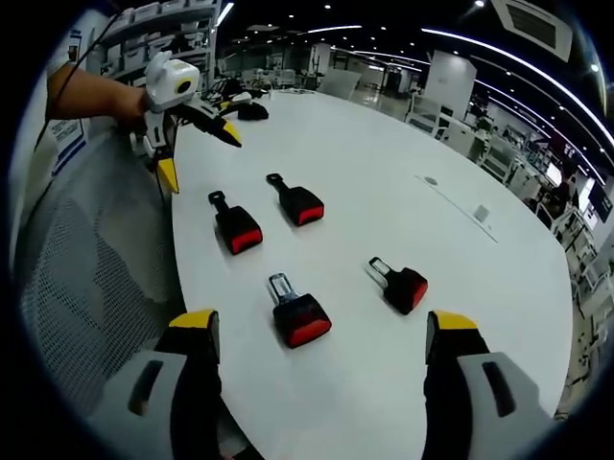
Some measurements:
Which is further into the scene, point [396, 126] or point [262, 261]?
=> point [396, 126]
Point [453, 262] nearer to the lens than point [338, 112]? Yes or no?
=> yes
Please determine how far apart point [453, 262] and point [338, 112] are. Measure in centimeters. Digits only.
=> 94.4
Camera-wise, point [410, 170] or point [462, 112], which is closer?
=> point [410, 170]
